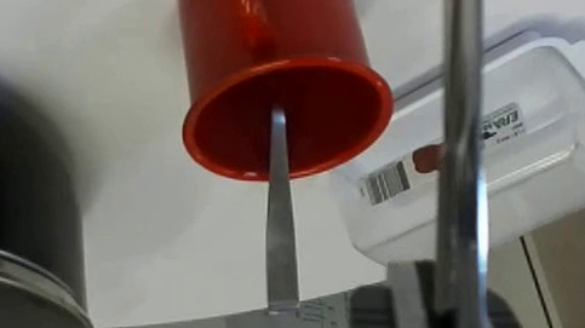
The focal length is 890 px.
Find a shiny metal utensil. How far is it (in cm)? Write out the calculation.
Position in the image: (281, 207)
Edges: (272, 110), (284, 310)
Size in the image = √((284 − 272)² + (310 − 110)²) = 200 px
Physical size ≈ 9.6 cm
Distance = focal length × physical size / size in the image = 890 × 9.6 / 200 = 42.7 cm
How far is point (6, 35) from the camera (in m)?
0.42
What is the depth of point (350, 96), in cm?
39.7
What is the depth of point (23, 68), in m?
0.44
